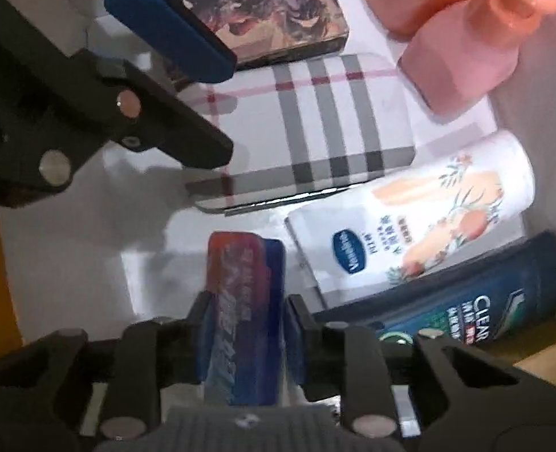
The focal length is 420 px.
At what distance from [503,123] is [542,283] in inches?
3.19

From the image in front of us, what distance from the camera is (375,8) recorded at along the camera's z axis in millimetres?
192

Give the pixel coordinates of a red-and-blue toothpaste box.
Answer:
(246, 275)

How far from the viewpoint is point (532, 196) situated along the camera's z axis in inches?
7.24

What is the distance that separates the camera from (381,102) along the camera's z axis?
180 mm

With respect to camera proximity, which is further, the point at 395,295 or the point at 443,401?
the point at 395,295

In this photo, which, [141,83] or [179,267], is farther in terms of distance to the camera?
[179,267]

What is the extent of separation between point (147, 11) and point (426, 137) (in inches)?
5.36

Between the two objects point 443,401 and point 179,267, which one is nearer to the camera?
point 443,401

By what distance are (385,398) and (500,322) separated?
0.134 meters

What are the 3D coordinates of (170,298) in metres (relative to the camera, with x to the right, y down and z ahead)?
(-0.051, 0.035, 0.198)

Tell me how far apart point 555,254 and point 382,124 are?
0.351 feet

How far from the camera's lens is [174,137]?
11.7cm

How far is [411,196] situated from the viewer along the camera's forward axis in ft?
0.576

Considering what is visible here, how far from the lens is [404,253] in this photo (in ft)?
0.575

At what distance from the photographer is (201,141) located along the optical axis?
12.3 centimetres

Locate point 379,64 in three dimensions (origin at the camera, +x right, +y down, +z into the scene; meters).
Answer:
(0.048, -0.073, 0.183)

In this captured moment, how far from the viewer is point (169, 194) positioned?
199 mm
